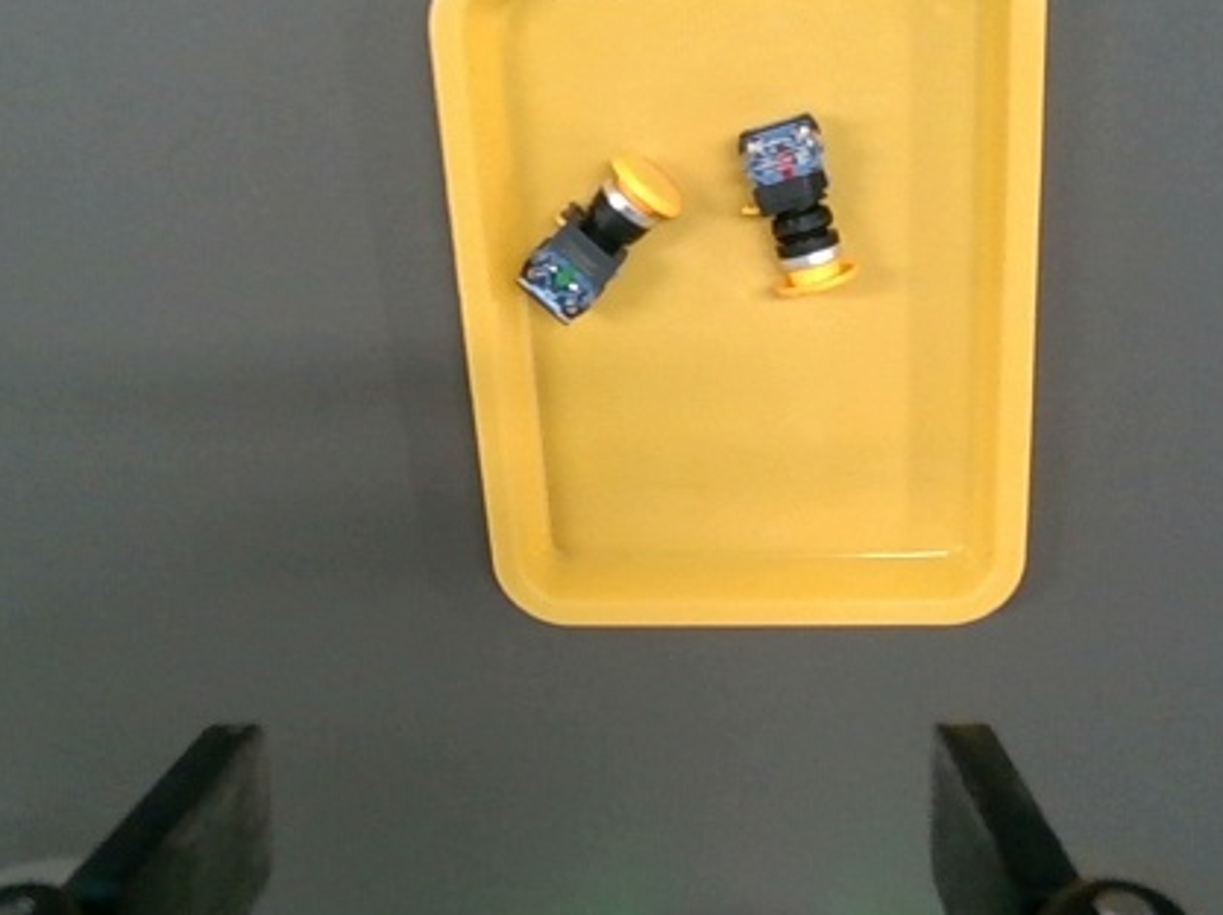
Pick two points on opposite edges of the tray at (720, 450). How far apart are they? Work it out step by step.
True size ≈ 26.6 cm
Edges: (458, 268), (1036, 268)
Size in the image = 1036 − 458 = 578 px
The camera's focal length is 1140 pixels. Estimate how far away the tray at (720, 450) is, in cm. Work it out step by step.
Depth = focal length × true size / size in the image = 1140 × 26.6 / 578 = 52.5 cm
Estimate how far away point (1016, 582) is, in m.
0.559
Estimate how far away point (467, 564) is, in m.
0.618
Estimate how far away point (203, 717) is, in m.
0.668
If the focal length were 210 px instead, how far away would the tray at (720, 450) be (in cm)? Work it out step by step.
Depth = focal length × true size / size in the image = 210 × 26.6 / 578 = 9.7 cm
